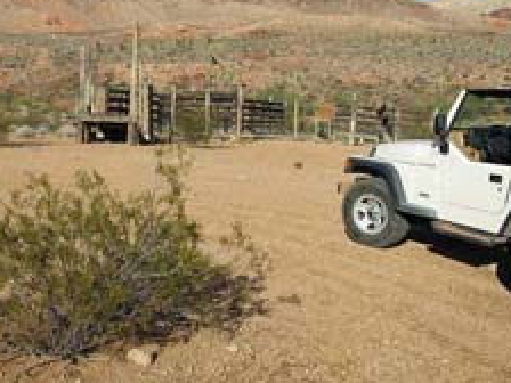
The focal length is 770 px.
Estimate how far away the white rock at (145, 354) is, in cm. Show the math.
Endpoints: (125, 356), (159, 356)
True span: about 20.9 cm
Apparent span = 159 - 125 = 34 px
Distance from the camera = focal length * true span / apparent span = 770 * 20.9 / 34 = 473.3 cm
